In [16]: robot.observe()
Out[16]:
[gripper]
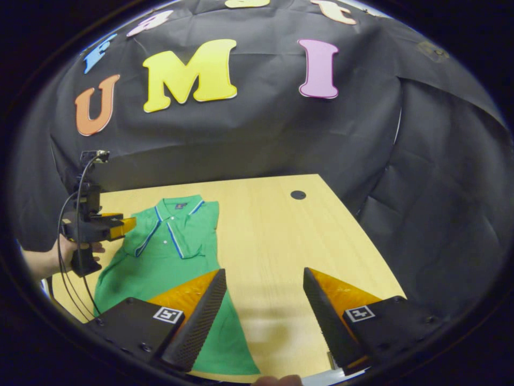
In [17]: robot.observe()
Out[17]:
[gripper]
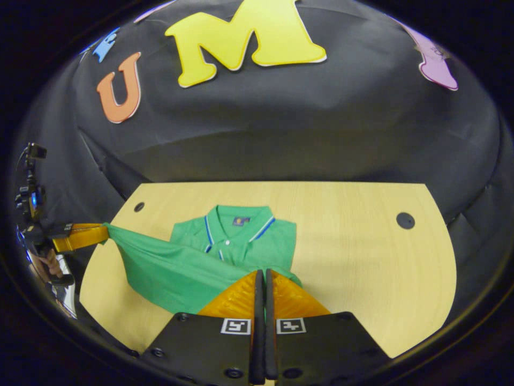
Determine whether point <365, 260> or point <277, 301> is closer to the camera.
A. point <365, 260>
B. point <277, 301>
B

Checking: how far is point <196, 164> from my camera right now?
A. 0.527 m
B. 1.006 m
A

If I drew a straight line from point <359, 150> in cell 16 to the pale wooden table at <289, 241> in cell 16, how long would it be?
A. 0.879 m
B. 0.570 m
B

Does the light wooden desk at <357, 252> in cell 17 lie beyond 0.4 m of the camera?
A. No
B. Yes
A

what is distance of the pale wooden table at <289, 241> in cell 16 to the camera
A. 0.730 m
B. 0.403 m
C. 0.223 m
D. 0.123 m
B

